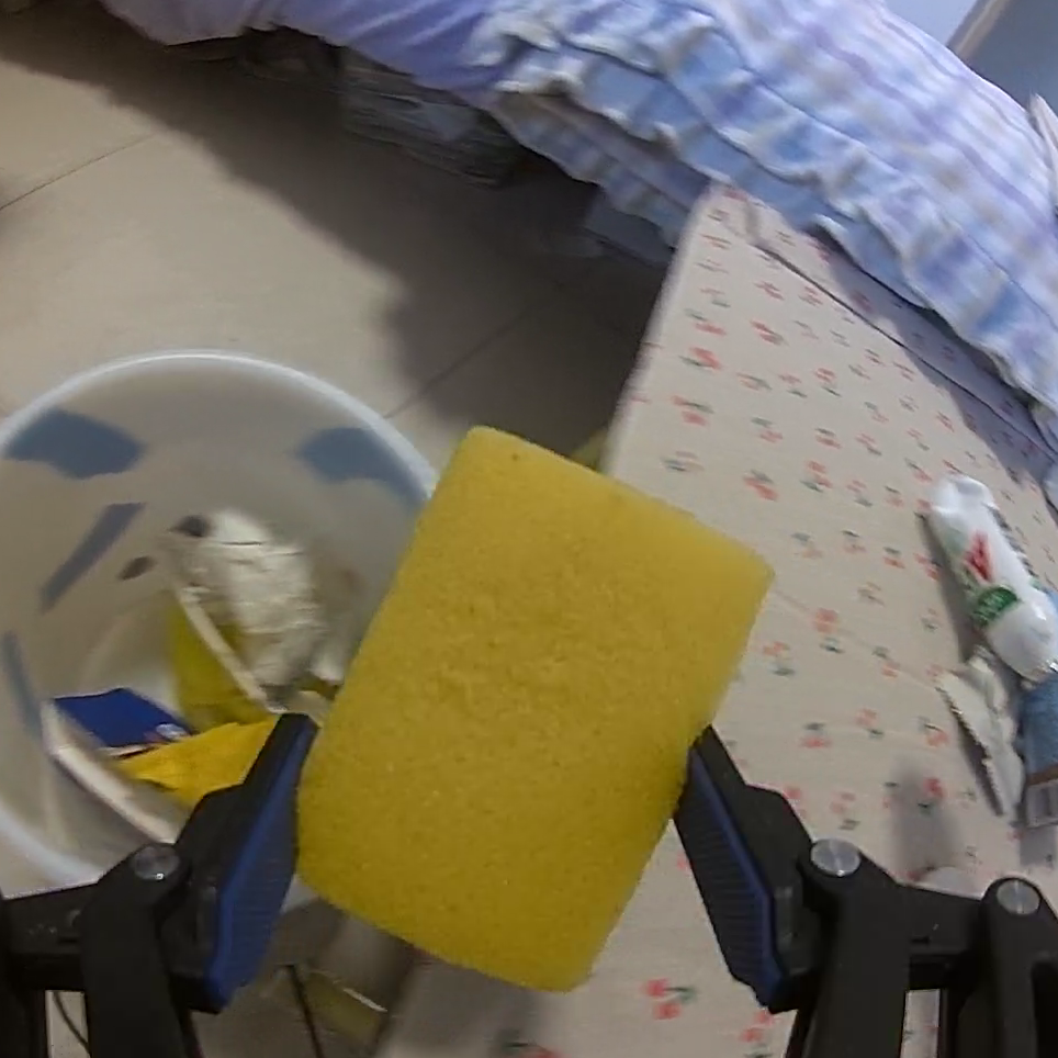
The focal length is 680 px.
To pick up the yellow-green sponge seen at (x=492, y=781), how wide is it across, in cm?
I'd estimate 5.6 cm.
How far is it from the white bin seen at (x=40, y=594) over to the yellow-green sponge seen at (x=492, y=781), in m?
It's about 0.241 m.
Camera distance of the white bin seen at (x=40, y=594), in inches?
The camera is 9.5 in from the white bin seen at (x=40, y=594).
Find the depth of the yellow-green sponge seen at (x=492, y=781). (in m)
About 0.100 m.
